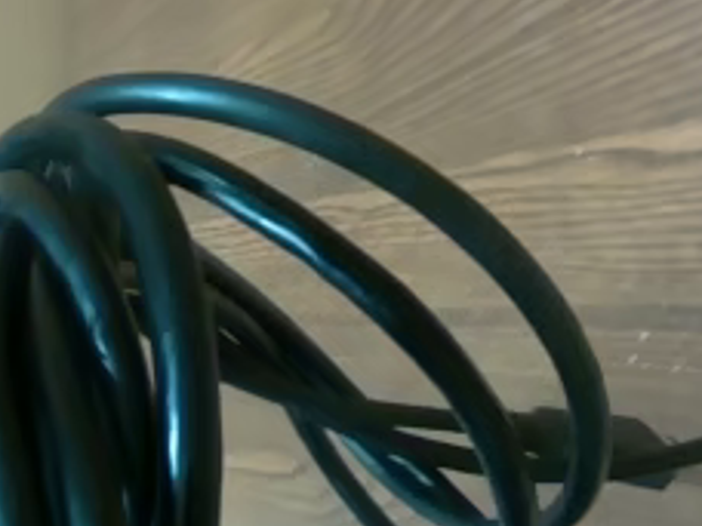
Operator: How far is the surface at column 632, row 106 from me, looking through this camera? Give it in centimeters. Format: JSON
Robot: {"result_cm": 45.1}
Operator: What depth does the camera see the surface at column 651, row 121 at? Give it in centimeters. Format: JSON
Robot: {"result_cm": 44.1}
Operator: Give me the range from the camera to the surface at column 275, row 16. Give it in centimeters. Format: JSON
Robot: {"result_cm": 69.7}
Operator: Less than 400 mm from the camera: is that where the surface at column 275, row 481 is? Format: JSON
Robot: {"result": false}
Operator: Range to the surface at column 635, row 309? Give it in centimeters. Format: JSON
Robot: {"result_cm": 43.8}
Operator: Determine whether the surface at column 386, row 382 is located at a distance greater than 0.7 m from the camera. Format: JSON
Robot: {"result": false}
